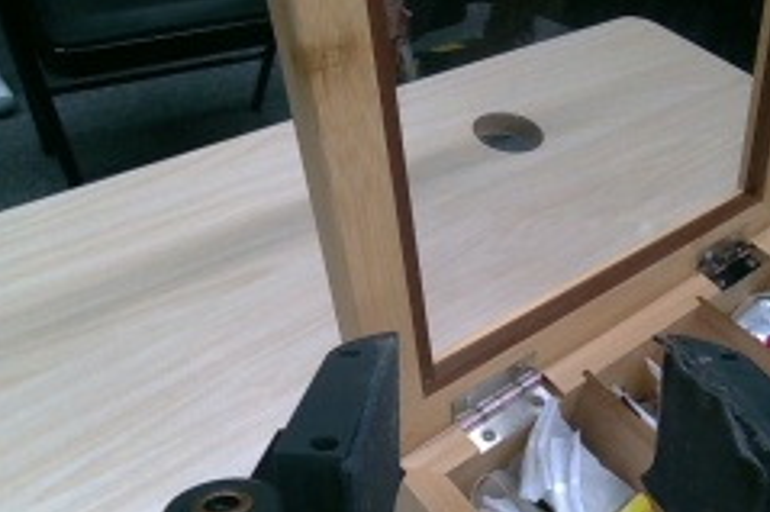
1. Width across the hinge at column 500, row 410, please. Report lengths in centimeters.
roughly 1.9 cm
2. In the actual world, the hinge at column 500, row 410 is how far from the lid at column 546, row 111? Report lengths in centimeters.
roughly 9.8 cm
